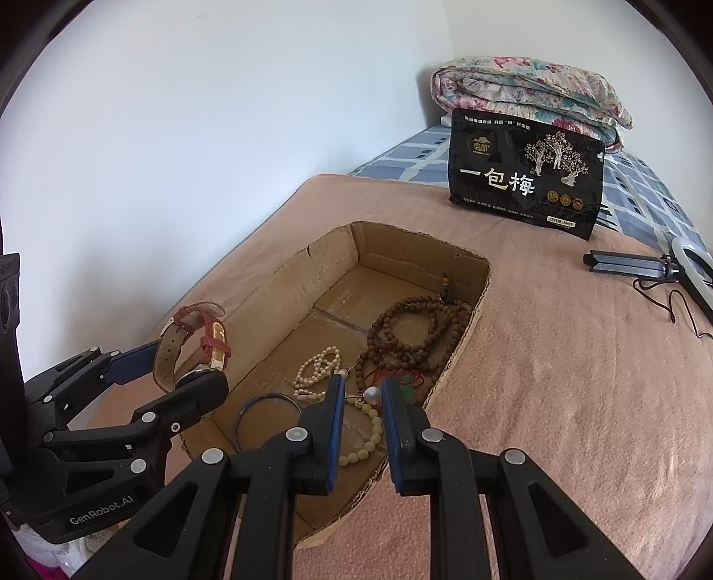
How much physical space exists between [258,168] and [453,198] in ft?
1.12

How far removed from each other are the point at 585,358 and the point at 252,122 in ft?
1.90

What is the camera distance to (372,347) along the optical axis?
23.9 centimetres

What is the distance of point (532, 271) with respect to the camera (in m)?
0.28

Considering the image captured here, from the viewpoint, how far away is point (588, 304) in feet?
0.75

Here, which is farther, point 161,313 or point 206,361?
point 161,313

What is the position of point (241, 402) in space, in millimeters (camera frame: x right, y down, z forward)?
(-110, 87, 230)

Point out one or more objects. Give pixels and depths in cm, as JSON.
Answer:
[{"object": "black packet", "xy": [526, 176], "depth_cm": 30.1}]

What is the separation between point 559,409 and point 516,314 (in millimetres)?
106

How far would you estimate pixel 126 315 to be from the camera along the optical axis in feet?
1.01

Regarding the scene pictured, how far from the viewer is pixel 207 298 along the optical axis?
1.157 ft

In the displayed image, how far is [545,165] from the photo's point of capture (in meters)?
0.28

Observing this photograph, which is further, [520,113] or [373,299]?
[520,113]

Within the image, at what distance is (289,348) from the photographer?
0.876ft

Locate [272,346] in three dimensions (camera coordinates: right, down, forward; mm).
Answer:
(-88, 38, 268)

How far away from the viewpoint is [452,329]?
23.8cm

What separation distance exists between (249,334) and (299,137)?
0.43 metres

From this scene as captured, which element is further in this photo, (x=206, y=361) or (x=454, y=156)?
(x=454, y=156)
